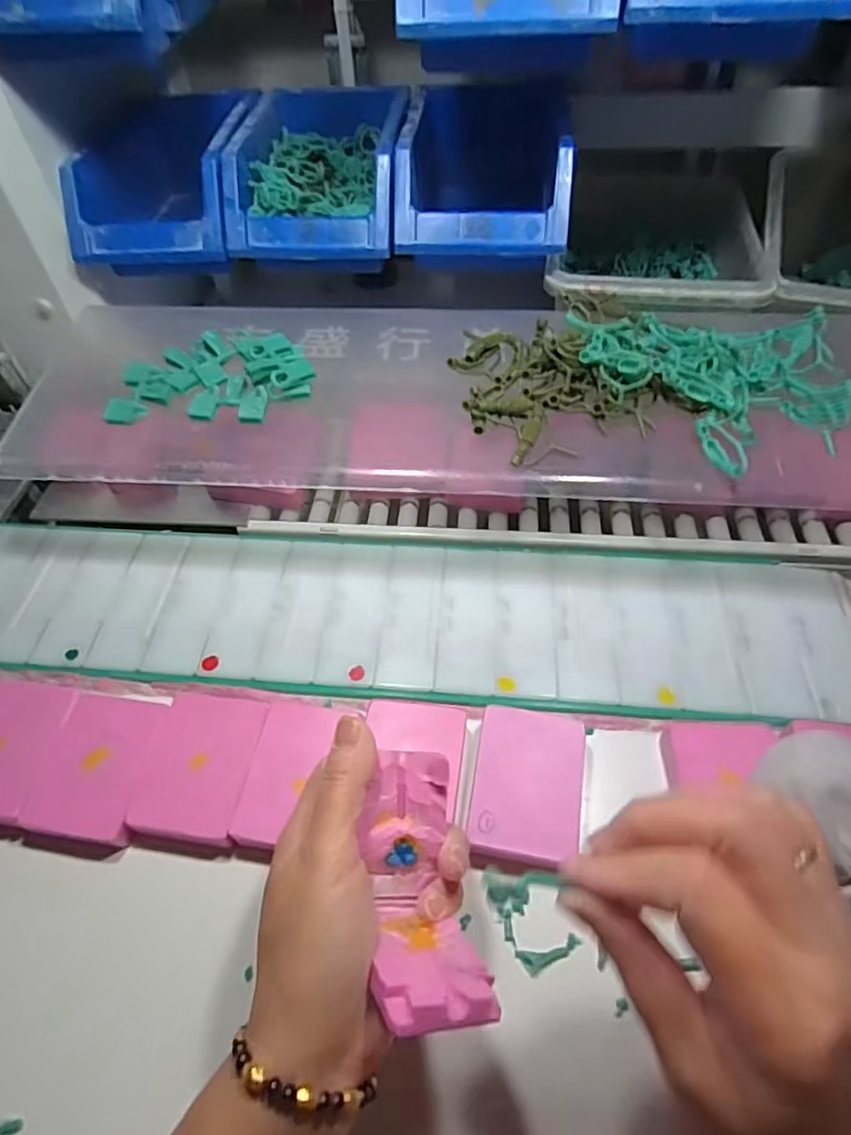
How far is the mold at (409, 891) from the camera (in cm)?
25.6
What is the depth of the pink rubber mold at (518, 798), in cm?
33.5
